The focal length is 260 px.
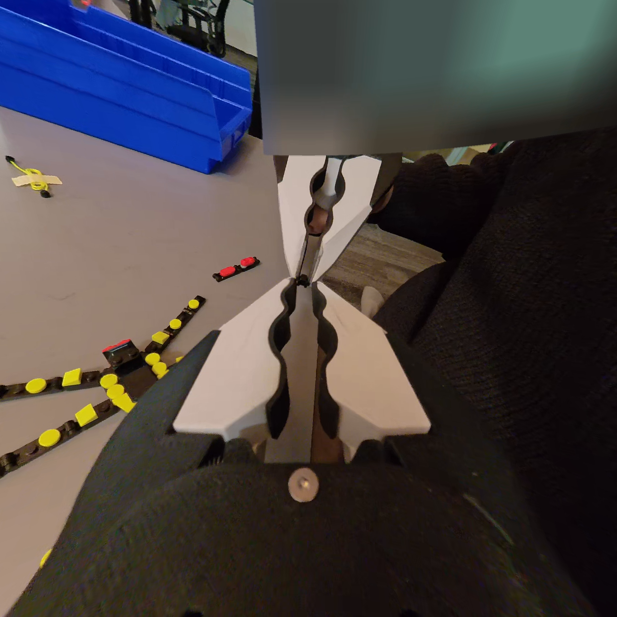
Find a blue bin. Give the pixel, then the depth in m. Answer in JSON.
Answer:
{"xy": [117, 86], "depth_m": 0.299}

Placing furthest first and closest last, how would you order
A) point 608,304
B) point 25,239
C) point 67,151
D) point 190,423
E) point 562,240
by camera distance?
1. point 67,151
2. point 25,239
3. point 562,240
4. point 608,304
5. point 190,423

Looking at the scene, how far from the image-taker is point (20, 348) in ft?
0.53

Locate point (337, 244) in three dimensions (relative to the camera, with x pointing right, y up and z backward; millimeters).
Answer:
(18, 39, -157)

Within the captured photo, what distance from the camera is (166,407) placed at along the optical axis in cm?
6.9

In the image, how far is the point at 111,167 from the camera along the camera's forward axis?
0.32 metres

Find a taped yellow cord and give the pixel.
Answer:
[33,178]

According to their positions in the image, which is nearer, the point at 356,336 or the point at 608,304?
the point at 356,336

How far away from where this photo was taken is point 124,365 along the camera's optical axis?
6.12 inches

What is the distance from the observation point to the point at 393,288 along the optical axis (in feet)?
5.22

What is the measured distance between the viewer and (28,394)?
0.15 metres

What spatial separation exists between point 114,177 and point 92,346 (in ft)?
0.78

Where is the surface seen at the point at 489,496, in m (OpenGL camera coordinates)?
(0.036, -0.038, -0.052)

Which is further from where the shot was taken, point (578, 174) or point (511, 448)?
point (578, 174)

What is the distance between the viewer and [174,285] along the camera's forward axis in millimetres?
230

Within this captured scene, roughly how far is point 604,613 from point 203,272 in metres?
0.31

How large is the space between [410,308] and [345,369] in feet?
0.67

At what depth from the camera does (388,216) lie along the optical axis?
1.056 ft

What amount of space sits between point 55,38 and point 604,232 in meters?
0.51
